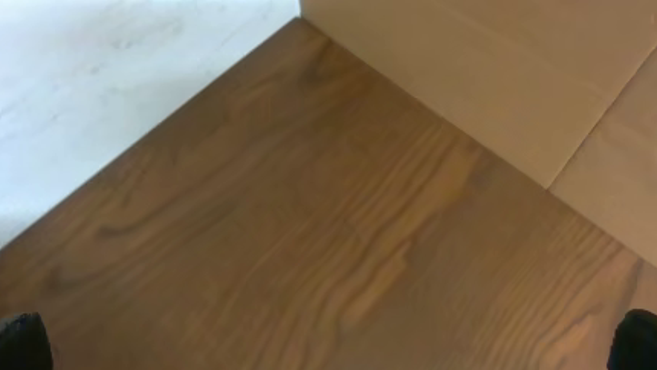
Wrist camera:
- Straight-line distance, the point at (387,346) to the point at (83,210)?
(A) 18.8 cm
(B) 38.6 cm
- B
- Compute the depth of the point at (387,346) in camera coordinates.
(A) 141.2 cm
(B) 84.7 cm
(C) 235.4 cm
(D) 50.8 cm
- D
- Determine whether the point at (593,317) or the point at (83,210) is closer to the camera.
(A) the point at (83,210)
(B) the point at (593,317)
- B
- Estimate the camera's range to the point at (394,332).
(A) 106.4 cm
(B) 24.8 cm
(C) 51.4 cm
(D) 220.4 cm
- C
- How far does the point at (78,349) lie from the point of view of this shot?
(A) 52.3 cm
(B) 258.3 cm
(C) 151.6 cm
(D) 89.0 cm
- A
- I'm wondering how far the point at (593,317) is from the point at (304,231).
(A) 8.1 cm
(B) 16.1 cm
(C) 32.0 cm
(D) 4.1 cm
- C
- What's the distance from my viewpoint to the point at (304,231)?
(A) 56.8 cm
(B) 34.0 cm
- A
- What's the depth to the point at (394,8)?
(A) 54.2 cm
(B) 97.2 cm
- A
